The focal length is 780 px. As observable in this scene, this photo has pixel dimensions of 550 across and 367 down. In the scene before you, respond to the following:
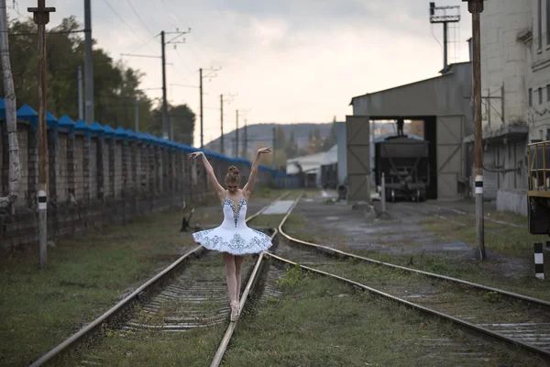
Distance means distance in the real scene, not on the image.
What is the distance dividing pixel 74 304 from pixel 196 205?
3824cm

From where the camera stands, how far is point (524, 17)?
35969 millimetres

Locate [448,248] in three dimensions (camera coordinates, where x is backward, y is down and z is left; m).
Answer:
(-19.61, 1.62, -4.36)

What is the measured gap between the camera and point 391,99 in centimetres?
4634

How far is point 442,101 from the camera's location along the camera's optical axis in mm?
46875

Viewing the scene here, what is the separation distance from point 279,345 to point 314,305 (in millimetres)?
2700

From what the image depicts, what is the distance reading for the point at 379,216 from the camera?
31938 mm

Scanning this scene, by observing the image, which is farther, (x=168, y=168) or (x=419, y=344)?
(x=168, y=168)

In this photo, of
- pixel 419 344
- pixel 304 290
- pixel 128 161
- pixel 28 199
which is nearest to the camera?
pixel 419 344

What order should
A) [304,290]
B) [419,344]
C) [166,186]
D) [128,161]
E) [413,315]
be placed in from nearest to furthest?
1. [419,344]
2. [413,315]
3. [304,290]
4. [128,161]
5. [166,186]

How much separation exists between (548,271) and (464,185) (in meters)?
35.0

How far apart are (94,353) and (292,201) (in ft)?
161

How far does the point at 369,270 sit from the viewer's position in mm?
15273

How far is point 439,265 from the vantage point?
15398mm

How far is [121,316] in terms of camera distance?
10.6 m

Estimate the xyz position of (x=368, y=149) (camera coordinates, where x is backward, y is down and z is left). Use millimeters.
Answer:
(-46312, -2035, -5509)

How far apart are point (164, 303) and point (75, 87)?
6374 cm

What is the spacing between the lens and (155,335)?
9.51 metres

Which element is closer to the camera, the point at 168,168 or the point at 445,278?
the point at 445,278

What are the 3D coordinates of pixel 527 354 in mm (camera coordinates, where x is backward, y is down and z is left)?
(-7605, 1662, -2456)

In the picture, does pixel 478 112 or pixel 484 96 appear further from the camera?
pixel 484 96

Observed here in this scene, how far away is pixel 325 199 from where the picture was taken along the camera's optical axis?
58.6 meters

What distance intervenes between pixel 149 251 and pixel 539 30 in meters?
16.2
